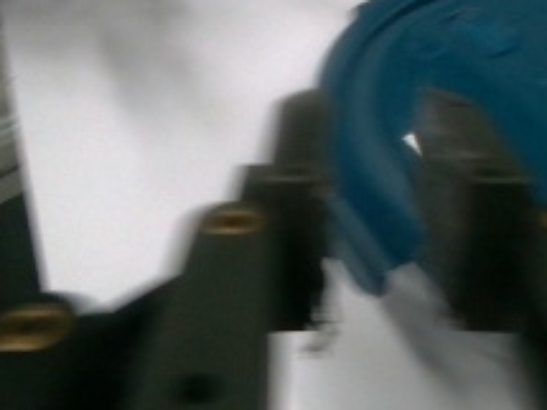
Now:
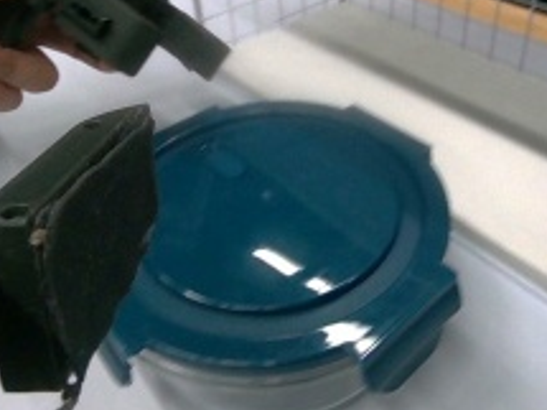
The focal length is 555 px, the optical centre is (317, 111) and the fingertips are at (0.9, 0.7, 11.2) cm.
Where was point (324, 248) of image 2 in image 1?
out of view
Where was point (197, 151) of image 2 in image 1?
[442, 19]
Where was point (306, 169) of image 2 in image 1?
out of view
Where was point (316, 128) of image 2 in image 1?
out of view
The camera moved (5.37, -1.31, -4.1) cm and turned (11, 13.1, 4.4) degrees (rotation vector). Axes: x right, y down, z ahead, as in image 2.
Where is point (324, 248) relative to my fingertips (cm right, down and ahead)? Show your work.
Match in image 1: out of view, so can't triangulate
Depth ≈ 20.4 cm
Right of the camera = (x − centre x) × depth ÷ focal length = (324 − 317) × 20.4 ÷ 555 = 0.3 cm
Down from the camera = (y − centre y) × depth ÷ focal length = (248 − 111) × 20.4 ÷ 555 = 5.0 cm
Offset = (right, down, depth) − fingertips = (0.3, 5.0, 20.4) − (0.9, 0.7, 11.2) = (-0.6, 4.3, 9.2) cm
If I closed now, would that point be between the fingertips? no
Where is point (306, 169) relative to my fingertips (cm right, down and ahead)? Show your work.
Match in image 1: out of view, so can't triangulate
Depth ≈ 24.1 cm
Right of the camera = (x − centre x) × depth ÷ focal length = (306 − 317) × 24.1 ÷ 555 = -0.5 cm
Down from the camera = (y − centre y) × depth ÷ focal length = (169 − 111) × 24.1 ÷ 555 = 2.5 cm
Offset = (right, down, depth) − fingertips = (-0.5, 2.5, 24.1) − (0.9, 0.7, 11.2) = (-1.4, 1.8, 12.9) cm
If I closed now, would that point be between the fingertips? no
